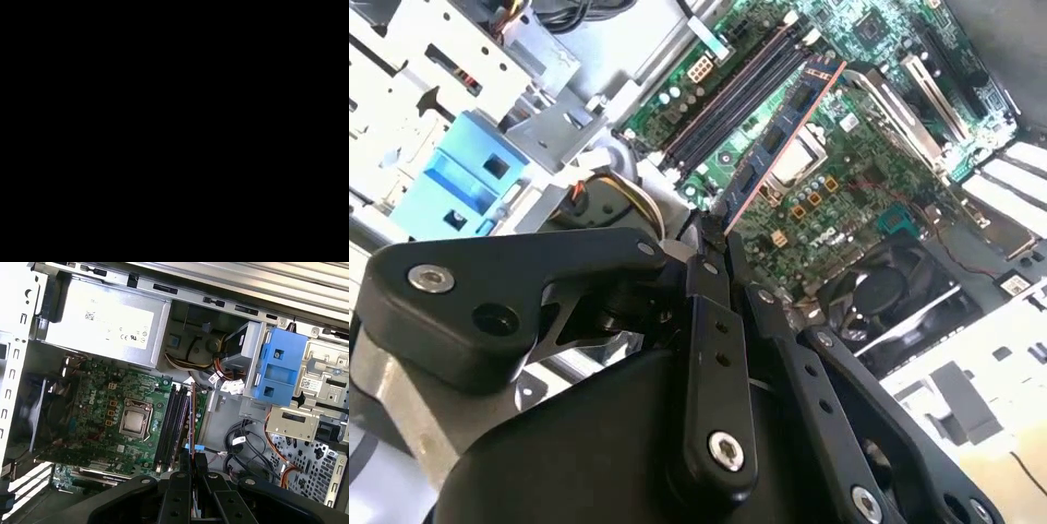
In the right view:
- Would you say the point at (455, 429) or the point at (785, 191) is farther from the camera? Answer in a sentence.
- The farther one is the point at (785, 191).
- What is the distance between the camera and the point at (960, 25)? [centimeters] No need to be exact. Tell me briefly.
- Looks like 33 centimeters.
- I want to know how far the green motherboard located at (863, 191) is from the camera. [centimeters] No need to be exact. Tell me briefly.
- Estimated at 39 centimeters.
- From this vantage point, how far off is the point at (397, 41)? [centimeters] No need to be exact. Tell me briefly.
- About 20 centimeters from the camera.
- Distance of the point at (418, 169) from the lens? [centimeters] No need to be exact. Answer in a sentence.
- Its depth is about 24 centimeters.
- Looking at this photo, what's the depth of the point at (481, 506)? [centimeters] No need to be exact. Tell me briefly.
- Around 5 centimeters.
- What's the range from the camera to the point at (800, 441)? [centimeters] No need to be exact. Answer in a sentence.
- That's 7 centimeters.
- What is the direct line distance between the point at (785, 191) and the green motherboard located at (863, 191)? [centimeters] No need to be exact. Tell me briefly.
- Close to 7 centimeters.
